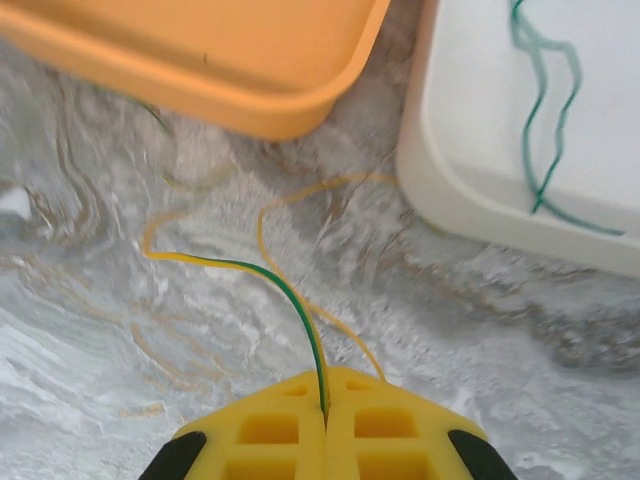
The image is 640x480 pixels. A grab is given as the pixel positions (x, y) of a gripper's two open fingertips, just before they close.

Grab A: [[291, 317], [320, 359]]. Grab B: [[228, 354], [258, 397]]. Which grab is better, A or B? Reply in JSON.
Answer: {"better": "A", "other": "misses"}

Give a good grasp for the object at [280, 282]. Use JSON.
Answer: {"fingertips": [[273, 361], [346, 312]]}

